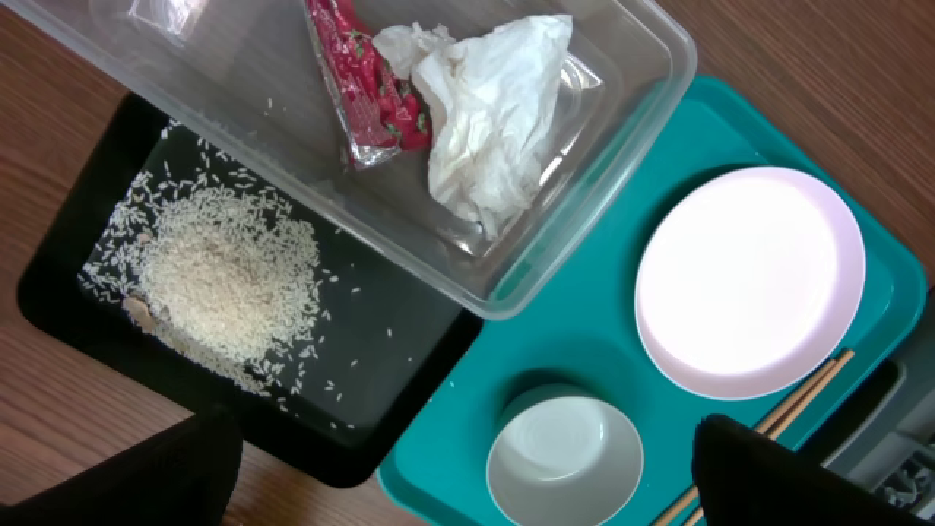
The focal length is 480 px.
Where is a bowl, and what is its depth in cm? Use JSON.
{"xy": [566, 452], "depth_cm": 40.7}
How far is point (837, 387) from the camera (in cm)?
40.6
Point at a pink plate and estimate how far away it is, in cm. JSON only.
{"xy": [751, 275], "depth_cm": 38.3}
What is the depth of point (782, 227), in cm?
37.5
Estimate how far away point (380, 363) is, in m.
0.381
